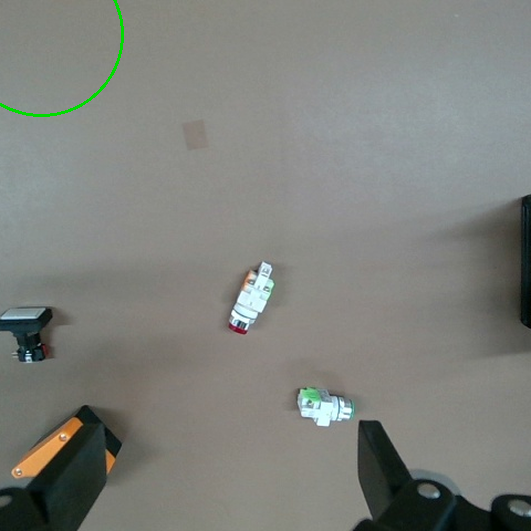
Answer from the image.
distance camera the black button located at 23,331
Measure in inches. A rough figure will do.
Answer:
18
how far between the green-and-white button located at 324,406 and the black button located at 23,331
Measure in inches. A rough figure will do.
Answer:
13
